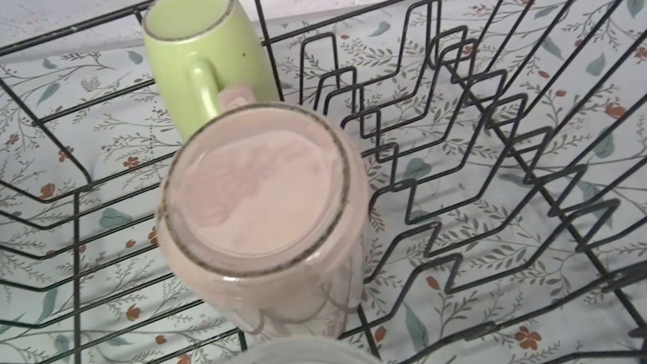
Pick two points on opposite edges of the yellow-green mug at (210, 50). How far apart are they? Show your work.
True span ≈ 6.8 cm
Edges: (153, 76), (254, 32)
Span in the image = sqrt((254 - 153)^2 + (76 - 32)^2) = 110 px
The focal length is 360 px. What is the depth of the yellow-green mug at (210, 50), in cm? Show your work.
Distance = focal length * true span / span in the image = 360 * 6.8 / 110 = 22.3 cm
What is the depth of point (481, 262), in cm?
25.7
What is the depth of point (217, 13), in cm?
21.1
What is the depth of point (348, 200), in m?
0.13
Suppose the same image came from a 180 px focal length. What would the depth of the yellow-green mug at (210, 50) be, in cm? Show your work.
Distance = focal length * true span / span in the image = 180 * 6.8 / 110 = 11.1 cm
